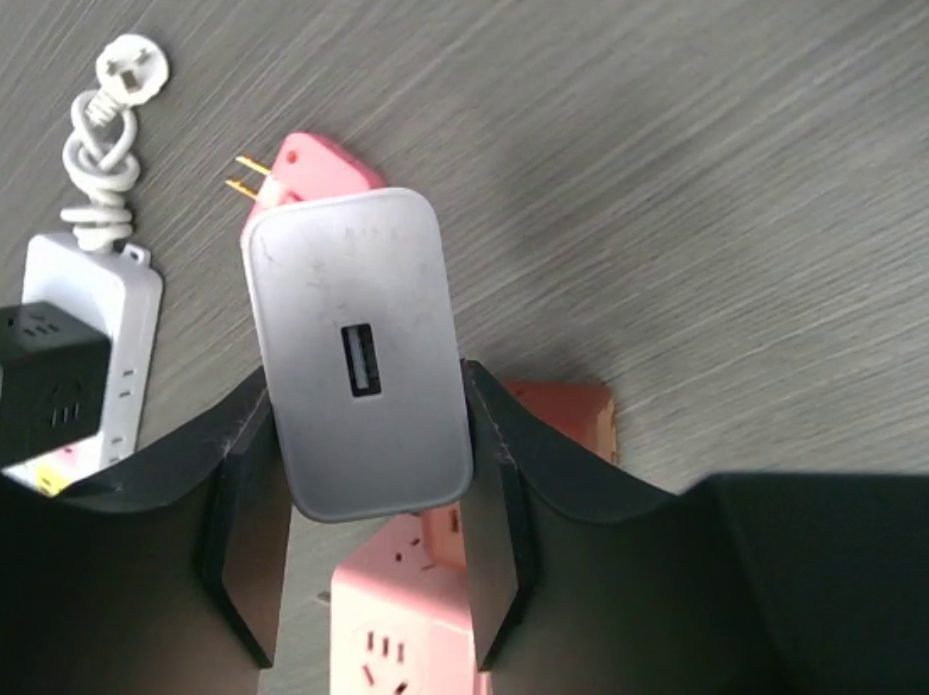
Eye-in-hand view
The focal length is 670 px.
Input: How wide must the gripper open to fit around the white charger at (344, 271)?
Output: Approx. 3.3cm.
Input: Camera-to-white charger at (344, 271) range?
Output: Approx. 11.1cm.
Input: Length of the straight line joining the white charger at (344, 271) and the white power strip at (110, 290)?
Output: Approx. 26.4cm.
Input: What depth does the camera see the white power strip at (110, 290) at?
Output: Approx. 33.8cm.
